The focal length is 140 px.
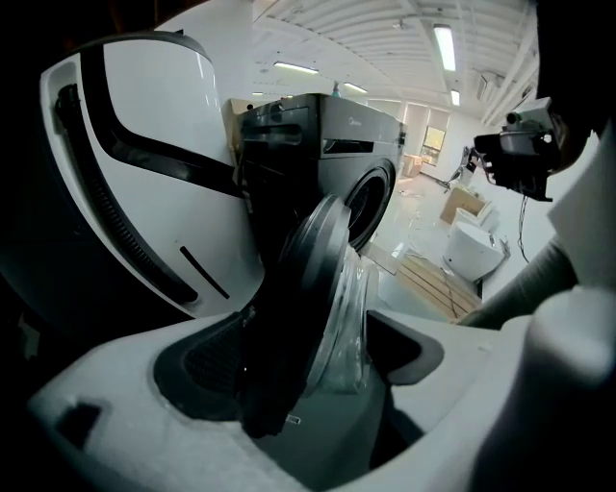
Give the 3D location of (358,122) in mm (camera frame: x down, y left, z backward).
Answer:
(-286, -121, -275)

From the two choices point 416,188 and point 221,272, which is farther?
point 416,188

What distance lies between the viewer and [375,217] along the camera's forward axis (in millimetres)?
747

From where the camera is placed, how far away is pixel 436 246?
4.999ft

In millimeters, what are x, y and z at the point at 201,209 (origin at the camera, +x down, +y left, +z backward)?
(-73, 233, -275)

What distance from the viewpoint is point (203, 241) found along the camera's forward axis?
30.3cm

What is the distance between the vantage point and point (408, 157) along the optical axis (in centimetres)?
339.7

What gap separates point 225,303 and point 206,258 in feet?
0.597

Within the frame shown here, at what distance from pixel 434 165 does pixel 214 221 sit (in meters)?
6.474

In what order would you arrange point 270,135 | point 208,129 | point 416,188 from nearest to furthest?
point 208,129 < point 270,135 < point 416,188

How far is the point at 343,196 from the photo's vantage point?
407 millimetres

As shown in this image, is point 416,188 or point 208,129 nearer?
point 208,129

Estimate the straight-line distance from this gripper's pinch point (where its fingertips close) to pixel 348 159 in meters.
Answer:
0.357

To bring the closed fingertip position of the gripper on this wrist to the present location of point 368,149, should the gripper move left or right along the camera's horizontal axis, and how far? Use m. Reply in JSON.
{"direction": "right", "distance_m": 0.162}

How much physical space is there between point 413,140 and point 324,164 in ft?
20.303

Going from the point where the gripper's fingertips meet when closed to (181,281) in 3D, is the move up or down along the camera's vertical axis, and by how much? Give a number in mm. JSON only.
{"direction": "down", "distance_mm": 37}

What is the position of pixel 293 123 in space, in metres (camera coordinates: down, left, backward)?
(-0.272, 0.033, -0.274)

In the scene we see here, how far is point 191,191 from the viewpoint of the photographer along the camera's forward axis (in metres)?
0.240

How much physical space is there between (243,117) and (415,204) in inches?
121.31

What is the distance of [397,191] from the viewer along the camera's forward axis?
9.196 feet

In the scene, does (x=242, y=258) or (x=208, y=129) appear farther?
(x=242, y=258)

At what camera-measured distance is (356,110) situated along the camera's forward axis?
0.253m

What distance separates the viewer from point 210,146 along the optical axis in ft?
0.819

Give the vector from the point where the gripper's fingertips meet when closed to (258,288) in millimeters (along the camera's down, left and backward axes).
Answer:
(139, 212, -462)

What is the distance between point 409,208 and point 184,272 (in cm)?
300.7

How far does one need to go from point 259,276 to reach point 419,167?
5.598 metres

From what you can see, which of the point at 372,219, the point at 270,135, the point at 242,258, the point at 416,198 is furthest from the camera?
the point at 416,198
